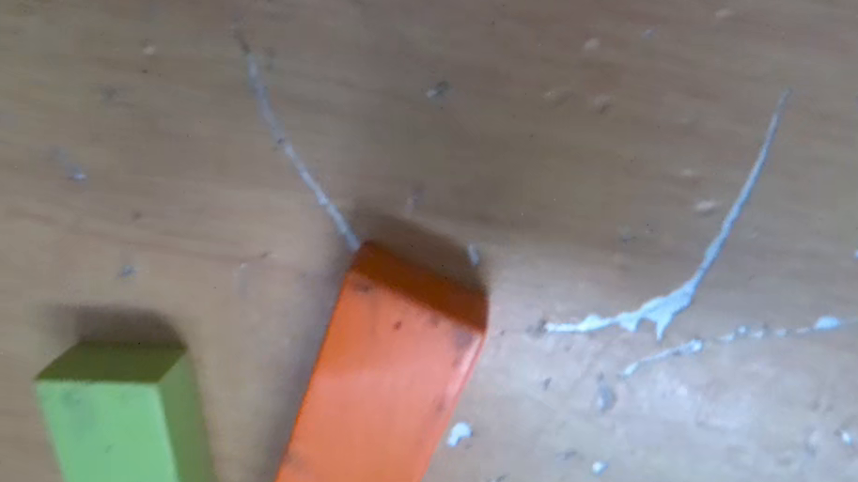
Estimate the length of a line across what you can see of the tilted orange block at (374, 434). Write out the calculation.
Real size ≈ 2.9 cm
Edges: (298, 408), (433, 455)
Size in pixels = √((433 − 298)² + (455 − 408)²) = 143 px
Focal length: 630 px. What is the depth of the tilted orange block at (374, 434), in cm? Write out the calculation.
Distance from the camera = focal length × real size ÷ size in pixels = 630 × 2.9 ÷ 143 = 12.8 cm
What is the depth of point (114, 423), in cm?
13.9
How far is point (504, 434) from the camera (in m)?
0.14
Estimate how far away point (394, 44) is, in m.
0.11
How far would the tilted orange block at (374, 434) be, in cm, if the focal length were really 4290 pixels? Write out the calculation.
Distance from the camera = focal length × real size ÷ size in pixels = 4290 × 2.9 ÷ 143 = 87.0 cm
